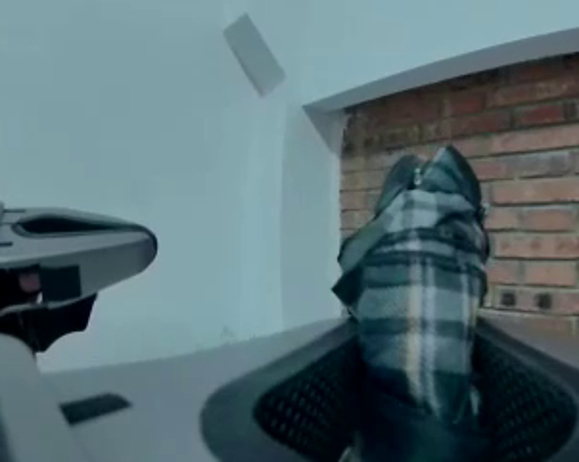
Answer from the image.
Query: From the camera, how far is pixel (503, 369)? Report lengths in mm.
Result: 70
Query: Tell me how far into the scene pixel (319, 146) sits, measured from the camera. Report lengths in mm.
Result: 886
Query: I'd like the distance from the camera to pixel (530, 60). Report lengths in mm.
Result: 379
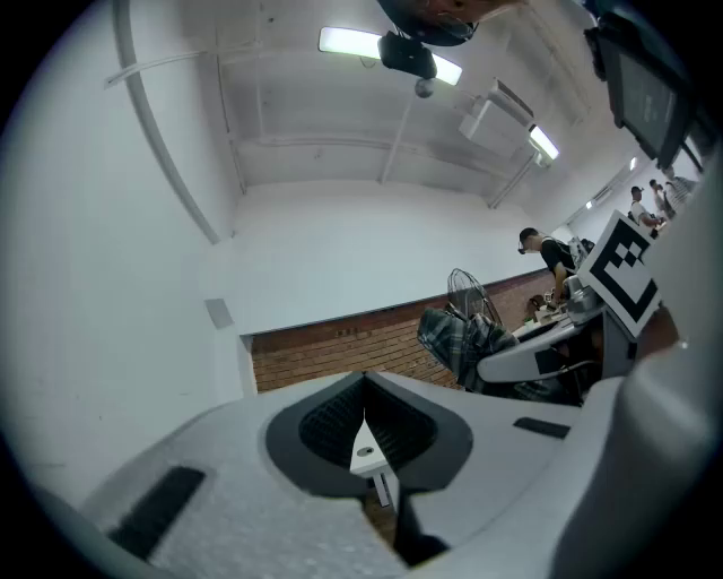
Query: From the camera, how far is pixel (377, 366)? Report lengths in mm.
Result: 1335
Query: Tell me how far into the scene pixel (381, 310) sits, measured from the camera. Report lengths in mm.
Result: 1533
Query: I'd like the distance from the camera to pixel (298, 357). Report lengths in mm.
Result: 1252
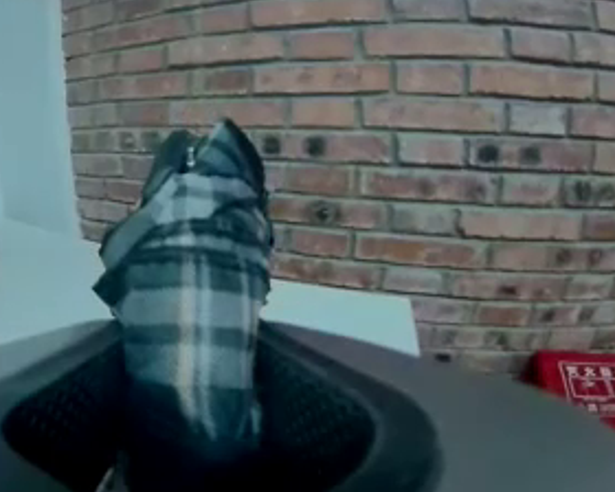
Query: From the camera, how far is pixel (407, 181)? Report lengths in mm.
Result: 595
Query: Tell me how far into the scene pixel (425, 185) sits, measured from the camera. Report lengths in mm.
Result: 595
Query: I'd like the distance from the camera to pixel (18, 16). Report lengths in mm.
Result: 404
